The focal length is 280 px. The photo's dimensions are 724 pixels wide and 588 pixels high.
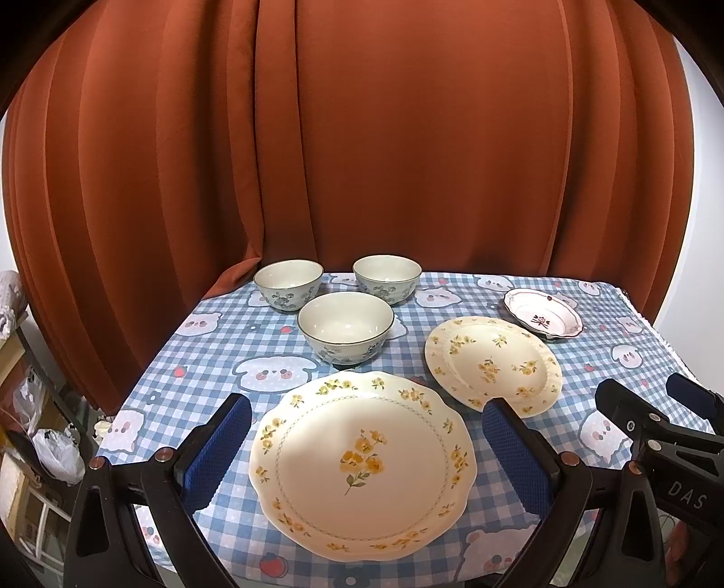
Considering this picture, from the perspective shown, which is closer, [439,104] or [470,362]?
[470,362]

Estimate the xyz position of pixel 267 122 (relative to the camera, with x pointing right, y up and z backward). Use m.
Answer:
(-0.186, 0.373, -0.418)

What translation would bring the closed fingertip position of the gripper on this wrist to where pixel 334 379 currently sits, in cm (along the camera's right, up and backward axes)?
(-3.4, -3.9, -19.0)

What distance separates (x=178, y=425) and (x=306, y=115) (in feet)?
1.867

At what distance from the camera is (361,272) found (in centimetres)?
53.1

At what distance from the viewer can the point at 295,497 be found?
21.4cm

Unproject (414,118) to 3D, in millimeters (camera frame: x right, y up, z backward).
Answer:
(100, 395, -448)

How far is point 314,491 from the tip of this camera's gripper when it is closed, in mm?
168

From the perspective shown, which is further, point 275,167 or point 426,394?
point 275,167

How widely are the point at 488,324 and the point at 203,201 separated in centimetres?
65.7

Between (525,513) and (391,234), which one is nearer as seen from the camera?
(525,513)

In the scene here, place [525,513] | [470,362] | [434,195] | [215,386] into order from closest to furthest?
1. [525,513]
2. [215,386]
3. [470,362]
4. [434,195]

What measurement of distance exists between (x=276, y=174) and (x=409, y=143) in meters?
0.275

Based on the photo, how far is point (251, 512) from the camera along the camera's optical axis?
20.5cm

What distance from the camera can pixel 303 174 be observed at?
1.637 ft

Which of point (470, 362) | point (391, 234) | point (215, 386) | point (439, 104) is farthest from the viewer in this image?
point (391, 234)

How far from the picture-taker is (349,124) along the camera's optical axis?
0.452 metres

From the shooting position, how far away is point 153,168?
395 mm

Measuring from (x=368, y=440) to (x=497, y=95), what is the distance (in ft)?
2.208

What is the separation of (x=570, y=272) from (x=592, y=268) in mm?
115

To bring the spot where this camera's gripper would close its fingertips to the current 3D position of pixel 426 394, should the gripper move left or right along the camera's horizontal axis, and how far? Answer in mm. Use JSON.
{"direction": "right", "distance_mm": 71}

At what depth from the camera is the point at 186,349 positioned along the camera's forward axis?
0.404 m

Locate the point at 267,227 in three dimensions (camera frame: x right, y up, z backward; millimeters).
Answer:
(-209, 191, -555)

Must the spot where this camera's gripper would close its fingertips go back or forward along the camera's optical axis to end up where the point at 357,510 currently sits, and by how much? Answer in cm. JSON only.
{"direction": "forward", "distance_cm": 7.9}

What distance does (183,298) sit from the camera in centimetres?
58.5

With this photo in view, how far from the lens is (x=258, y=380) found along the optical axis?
36.0cm

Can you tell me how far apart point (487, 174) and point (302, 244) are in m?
0.444
